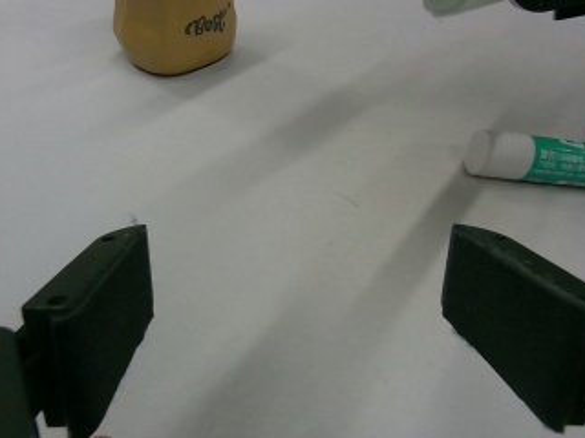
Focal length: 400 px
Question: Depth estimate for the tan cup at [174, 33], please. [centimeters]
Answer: 24.0 centimeters

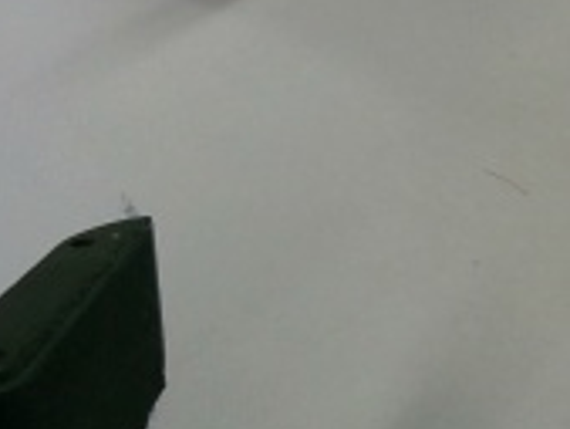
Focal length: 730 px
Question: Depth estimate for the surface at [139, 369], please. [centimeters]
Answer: 9.1 centimeters

